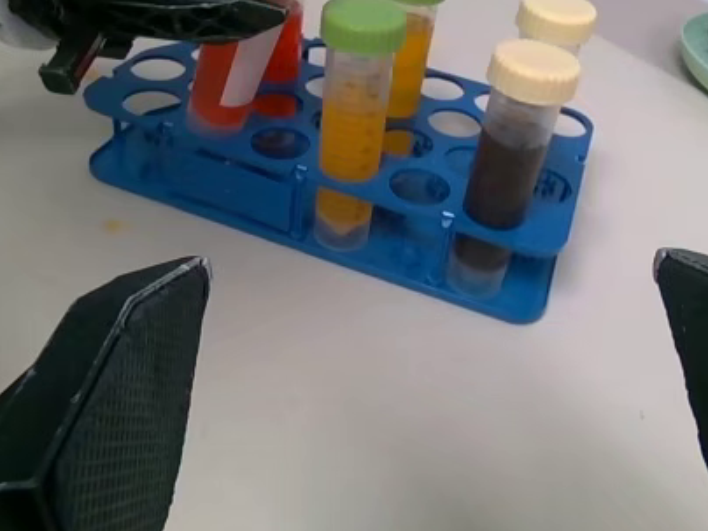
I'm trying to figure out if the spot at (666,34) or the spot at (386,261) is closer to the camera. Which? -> spot at (386,261)
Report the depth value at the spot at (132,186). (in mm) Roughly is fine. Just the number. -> 351
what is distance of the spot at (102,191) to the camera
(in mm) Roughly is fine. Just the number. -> 356
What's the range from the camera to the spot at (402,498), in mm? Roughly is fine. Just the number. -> 251
